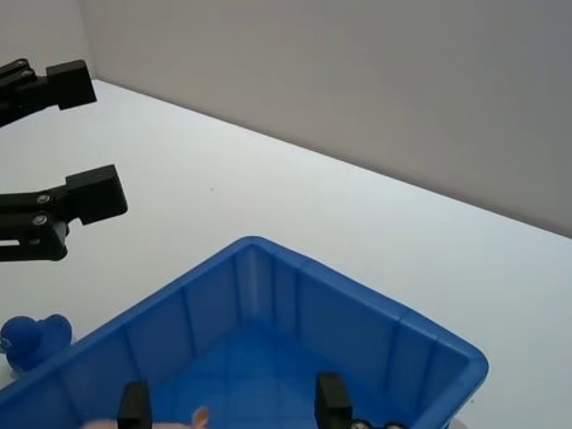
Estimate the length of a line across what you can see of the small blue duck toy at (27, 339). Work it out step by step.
Physical size ≈ 4.9 cm
Edge pixels: (3, 355), (63, 317)
Size in the image = √((63 - 3)² + (355 - 317)²) = 71 px
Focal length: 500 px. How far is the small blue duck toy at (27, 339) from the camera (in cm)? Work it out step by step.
Depth = focal length × physical size / size in the image = 500 × 4.9 / 71 = 34.5 cm
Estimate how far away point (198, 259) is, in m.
0.465
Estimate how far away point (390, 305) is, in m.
0.295
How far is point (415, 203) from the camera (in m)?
0.492
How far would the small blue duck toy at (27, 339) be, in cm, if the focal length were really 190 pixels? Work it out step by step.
Depth = focal length × physical size / size in the image = 190 × 4.9 / 71 = 13.1 cm
